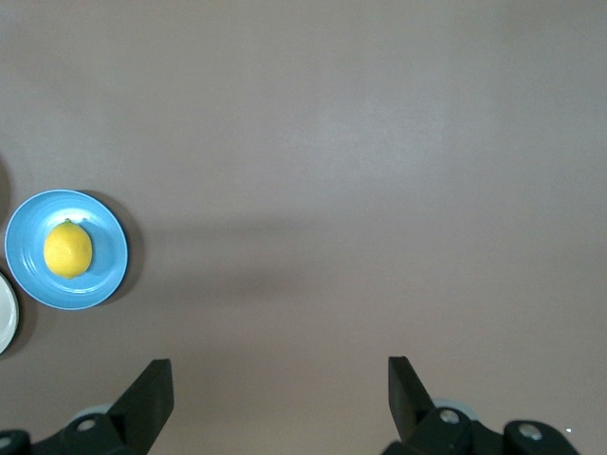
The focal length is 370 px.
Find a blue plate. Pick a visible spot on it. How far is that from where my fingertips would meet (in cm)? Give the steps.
Where the fingertips would meet: at (281, 362), depth ≈ 16.4 cm
Blue plate: at (45, 210), depth ≈ 60.1 cm
Forward = object depth − fingertip depth = 60.1 − 16.4 = 43.7 cm
Right of the fingertips ≈ -42.1 cm
Down from the fingertips ≈ -9.0 cm
Straight-line distance = √(forward² + right² + down²) = √(43.7² + (-42.1)² + (-9.0)²) = 61.3 cm
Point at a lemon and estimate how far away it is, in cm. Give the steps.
Pixel: (68, 246)
Opposite edges: (49, 232), (86, 269)
Apparent size = √((86 − 49)² + (269 − 232)²) = 52 px
Physical size ≈ 7.8 cm
Distance from the camera = focal length × physical size / apparent size = 370 × 7.8 / 52 = 55.5 cm
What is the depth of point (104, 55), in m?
0.572
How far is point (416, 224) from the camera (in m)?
0.600
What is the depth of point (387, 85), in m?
0.570
